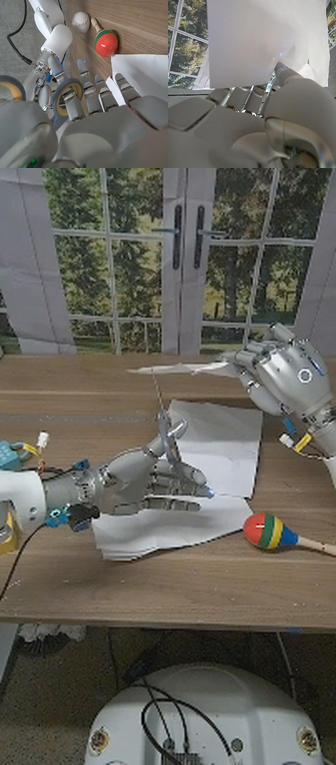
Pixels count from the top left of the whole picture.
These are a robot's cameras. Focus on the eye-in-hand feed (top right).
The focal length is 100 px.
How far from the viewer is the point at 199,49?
49.6 centimetres

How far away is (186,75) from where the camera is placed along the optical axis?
0.57 metres

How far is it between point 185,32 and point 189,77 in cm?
22.2

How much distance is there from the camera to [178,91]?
4.135ft

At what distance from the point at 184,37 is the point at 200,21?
0.09 meters

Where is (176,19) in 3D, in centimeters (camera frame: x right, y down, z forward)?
(-25.8, -20.4, 39.8)

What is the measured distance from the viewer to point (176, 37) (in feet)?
1.43

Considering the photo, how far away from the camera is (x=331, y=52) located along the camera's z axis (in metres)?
1.62

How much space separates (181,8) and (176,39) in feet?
0.36

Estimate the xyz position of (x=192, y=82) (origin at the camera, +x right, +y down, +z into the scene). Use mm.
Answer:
(-321, -5, 610)

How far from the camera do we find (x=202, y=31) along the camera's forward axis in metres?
0.45

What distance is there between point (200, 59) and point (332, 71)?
6.402ft

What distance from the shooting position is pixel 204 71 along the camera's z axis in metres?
0.58

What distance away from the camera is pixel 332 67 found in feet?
5.35

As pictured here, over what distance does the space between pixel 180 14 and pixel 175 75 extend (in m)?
0.27

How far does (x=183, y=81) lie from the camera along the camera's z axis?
0.59 m

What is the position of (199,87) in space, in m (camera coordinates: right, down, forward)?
(-0.303, 0.020, 0.647)
